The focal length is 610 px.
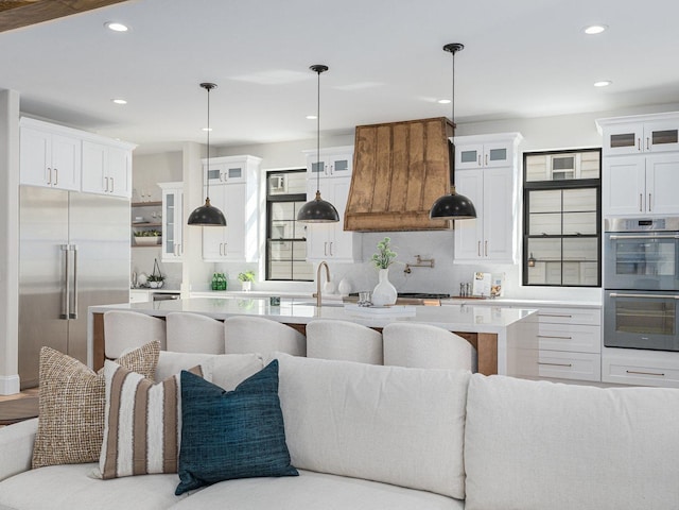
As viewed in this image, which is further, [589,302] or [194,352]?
[589,302]

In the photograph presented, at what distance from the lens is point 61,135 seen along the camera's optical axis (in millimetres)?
5895

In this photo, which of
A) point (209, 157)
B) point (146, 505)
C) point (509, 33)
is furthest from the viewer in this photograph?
point (209, 157)

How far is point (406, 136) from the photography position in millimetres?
6465

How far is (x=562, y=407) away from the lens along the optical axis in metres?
2.03

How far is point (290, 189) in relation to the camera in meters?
7.75

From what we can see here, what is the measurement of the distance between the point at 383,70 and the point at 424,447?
3402 mm

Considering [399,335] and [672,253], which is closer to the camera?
[399,335]

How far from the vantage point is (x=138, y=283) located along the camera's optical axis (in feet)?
26.8

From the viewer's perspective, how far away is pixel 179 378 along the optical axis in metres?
2.44

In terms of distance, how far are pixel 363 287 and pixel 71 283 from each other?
312 cm

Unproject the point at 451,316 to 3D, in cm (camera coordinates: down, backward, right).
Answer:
(39, -390, 71)

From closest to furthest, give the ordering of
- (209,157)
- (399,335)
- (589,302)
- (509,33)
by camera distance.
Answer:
1. (399,335)
2. (509,33)
3. (589,302)
4. (209,157)

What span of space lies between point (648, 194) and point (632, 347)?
1.36 m

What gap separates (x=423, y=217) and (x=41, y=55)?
3658mm

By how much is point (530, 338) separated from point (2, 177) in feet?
15.2

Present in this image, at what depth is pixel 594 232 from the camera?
627 cm

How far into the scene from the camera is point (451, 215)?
4.38m

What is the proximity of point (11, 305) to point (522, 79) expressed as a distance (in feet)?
15.9

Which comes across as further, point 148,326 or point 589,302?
point 589,302

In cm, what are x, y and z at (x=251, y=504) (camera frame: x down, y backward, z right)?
(82, -201, -29)

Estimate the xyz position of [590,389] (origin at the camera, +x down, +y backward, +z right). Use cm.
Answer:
(46, -210, 86)

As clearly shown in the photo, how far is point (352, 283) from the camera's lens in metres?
7.19
